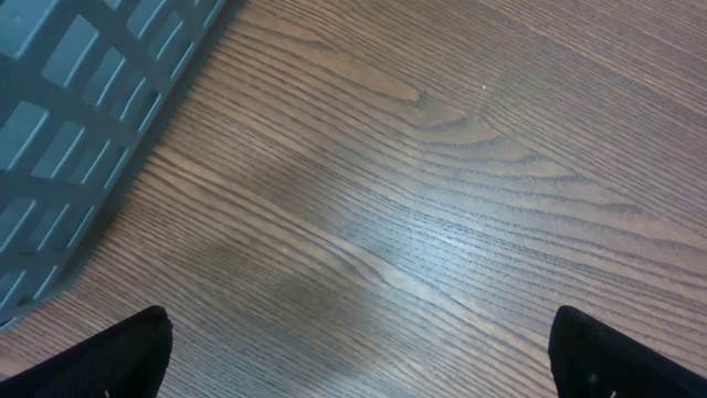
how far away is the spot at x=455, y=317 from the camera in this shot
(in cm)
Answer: Around 24.7 centimeters.
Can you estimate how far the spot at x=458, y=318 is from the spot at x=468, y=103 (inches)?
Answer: About 6.1 inches.
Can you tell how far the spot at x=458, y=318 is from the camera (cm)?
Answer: About 24.7 centimeters.
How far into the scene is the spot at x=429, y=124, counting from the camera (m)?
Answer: Its depth is about 0.263 meters.
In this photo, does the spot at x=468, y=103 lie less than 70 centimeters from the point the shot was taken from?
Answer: Yes
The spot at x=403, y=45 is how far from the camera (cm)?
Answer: It's roughly 27.0 centimeters from the lens.
